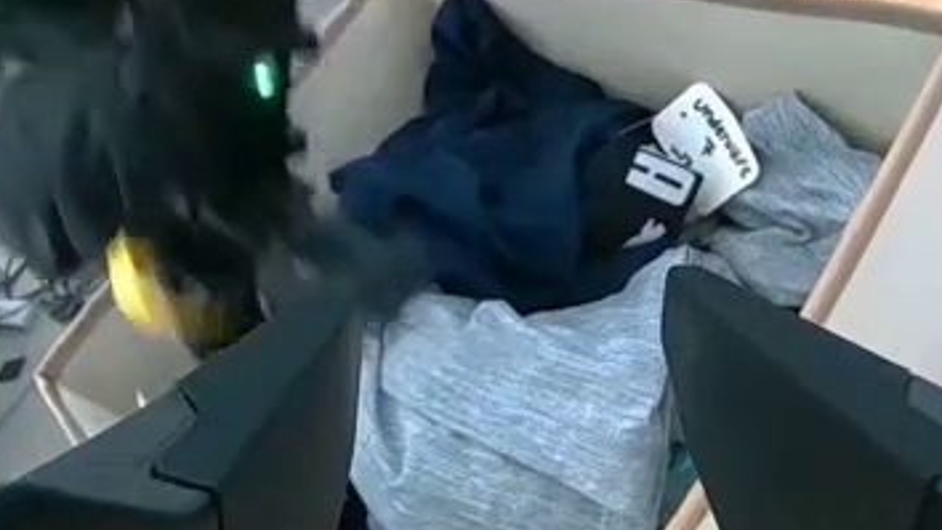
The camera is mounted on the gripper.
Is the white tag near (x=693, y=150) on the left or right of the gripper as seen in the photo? Right.
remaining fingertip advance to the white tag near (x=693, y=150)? Roughly 22.9 cm.
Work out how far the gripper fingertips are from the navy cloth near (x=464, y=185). Roughly 23.4 cm.
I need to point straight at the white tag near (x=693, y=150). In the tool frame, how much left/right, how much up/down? 9.0 cm right, then 5.4 cm down.
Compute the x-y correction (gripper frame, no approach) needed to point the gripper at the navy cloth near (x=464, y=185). 0.1 cm left, then 6.7 cm down.
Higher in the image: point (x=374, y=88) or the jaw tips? Point (x=374, y=88).
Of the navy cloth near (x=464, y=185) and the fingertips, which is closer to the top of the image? The navy cloth near (x=464, y=185).
